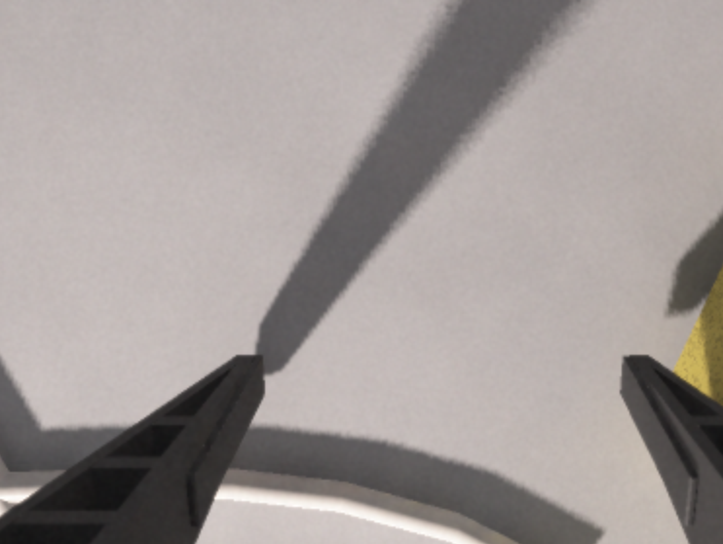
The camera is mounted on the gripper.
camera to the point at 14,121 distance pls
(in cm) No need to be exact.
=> Looks like 14 centimetres.
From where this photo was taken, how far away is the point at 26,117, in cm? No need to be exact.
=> Depth: 14 centimetres.
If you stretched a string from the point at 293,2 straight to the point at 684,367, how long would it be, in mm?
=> roughly 103 millimetres
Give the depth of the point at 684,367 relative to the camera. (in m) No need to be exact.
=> I'd estimate 0.14 metres.
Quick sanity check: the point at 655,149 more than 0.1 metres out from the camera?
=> yes
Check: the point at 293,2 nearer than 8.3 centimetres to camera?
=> no
